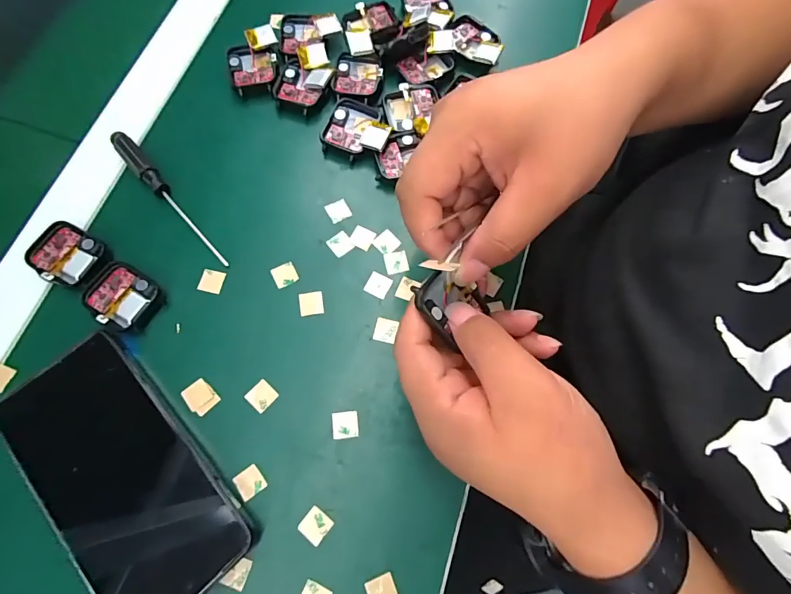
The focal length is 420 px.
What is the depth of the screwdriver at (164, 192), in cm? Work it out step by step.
Edge pixels: (117, 131), (225, 267)
Real size across the line of sight: about 12.2 cm
Size in the image = sqrt((225 - 117)^2 + (267 - 131)^2) = 174 px
Distance = focal length * real size / size in the image = 420 * 12.2 / 174 = 29.4 cm
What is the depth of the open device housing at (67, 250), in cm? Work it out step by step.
Edge pixels: (42, 279), (88, 234)
Real size across the line of sight: about 4.3 cm
Size in the image = sqrt((88 - 42)^2 + (279 - 234)^2) = 64 px
Distance = focal length * real size / size in the image = 420 * 4.3 / 64 = 28.2 cm
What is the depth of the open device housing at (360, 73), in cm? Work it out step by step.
Edge pixels: (333, 79), (383, 79)
Real size across the line of sight: about 4.0 cm
Size in the image = 383 - 333 = 50 px
Distance = focal length * real size / size in the image = 420 * 4.0 / 50 = 33.6 cm
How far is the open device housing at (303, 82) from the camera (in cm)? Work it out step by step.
Edge pixels: (278, 78), (326, 91)
Real size across the line of sight: about 3.8 cm
Size in the image = sqrt((326 - 278)^2 + (91 - 78)^2) = 50 px
Distance = focal length * real size / size in the image = 420 * 3.8 / 50 = 31.9 cm
